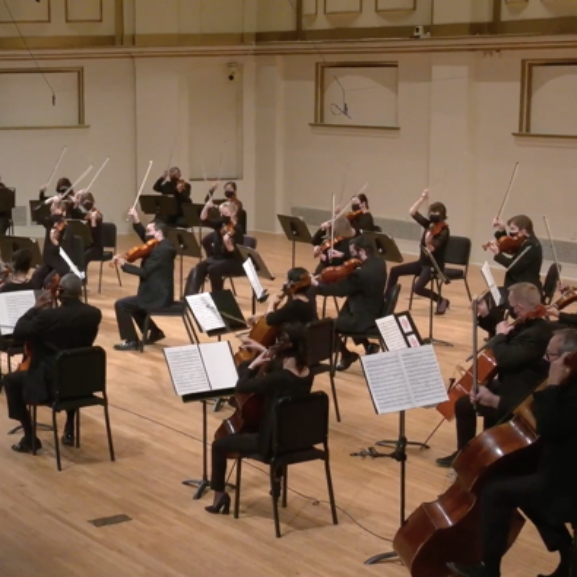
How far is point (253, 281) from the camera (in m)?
9.99
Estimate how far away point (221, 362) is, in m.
7.40
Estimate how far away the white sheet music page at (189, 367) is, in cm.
730.5
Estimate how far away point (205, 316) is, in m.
8.90
